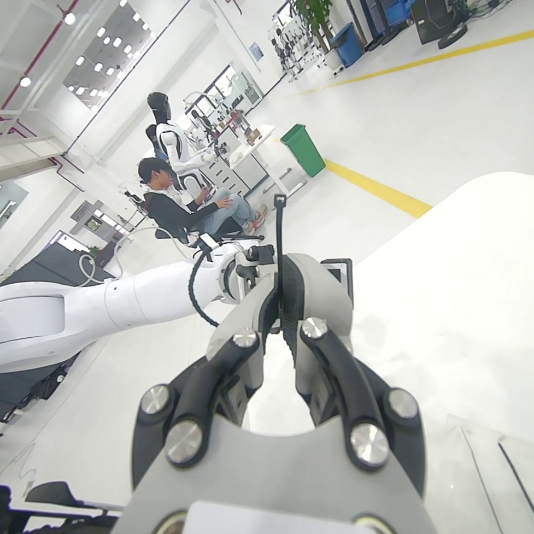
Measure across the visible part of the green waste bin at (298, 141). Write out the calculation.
True size ~ 48.9 cm
Edge pixels: (290, 130), (322, 169)
Size in the image = sqrt((322 - 290)**2 + (169 - 130)**2) = 50 px
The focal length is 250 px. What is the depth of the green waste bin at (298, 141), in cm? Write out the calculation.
Depth = focal length * true size / size in the image = 250 * 48.9 / 50 = 244.5 cm
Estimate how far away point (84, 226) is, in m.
5.352
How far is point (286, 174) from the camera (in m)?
3.022
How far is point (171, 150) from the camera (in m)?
2.339
